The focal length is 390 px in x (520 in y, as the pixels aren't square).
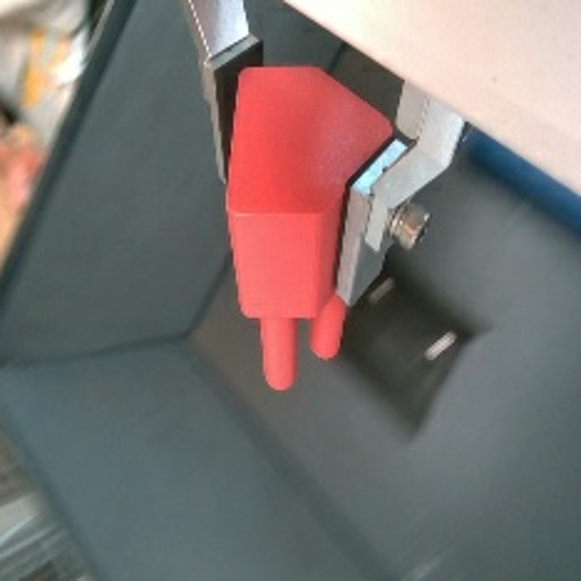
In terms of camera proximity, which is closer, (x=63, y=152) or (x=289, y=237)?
(x=289, y=237)

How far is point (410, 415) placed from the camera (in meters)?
0.405

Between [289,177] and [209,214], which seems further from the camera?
[209,214]

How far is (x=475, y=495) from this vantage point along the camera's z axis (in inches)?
16.11

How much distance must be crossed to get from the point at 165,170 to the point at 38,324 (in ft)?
0.688

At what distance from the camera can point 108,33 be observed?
399 mm

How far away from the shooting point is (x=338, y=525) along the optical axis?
44.8 centimetres

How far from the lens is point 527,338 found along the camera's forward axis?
15.78 inches

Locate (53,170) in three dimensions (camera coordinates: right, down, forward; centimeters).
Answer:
(-26.6, -10.1, 42.1)

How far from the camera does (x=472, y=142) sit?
0.400m

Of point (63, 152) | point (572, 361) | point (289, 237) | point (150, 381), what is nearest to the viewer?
point (289, 237)

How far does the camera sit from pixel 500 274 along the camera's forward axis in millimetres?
411

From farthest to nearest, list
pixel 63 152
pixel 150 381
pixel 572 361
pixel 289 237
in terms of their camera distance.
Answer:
pixel 150 381 > pixel 63 152 > pixel 572 361 > pixel 289 237

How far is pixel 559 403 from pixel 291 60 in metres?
0.397

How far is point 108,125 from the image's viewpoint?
418 mm

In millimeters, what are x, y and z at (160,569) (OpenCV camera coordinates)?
(-133, 215, 388)

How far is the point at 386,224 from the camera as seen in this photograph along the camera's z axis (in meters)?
0.109

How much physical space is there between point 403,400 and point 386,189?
337 mm

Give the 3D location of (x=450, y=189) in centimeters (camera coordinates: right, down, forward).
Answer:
(17.5, -8.3, 42.9)

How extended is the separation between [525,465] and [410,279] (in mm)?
180

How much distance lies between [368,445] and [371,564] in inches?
3.85

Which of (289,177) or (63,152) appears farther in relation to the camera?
(63,152)

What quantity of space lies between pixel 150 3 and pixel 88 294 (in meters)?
0.259
